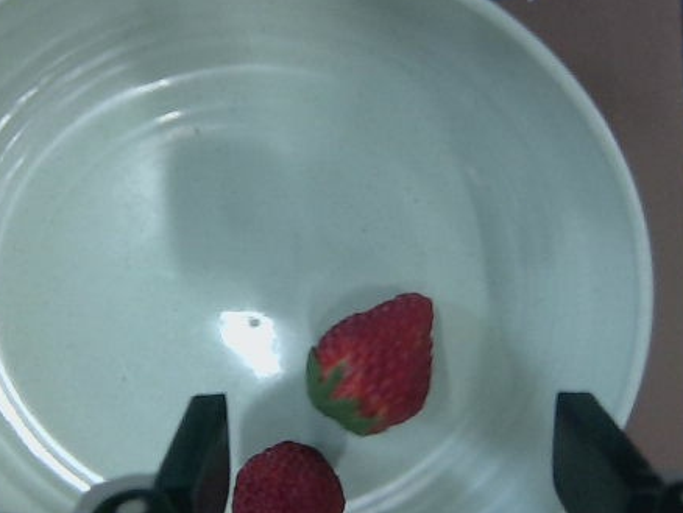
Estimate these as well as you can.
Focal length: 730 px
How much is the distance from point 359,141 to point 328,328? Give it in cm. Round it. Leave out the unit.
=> 5
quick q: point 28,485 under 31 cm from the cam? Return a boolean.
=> True
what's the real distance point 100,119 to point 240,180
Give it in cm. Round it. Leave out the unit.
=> 3
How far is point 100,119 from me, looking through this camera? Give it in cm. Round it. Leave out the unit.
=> 17
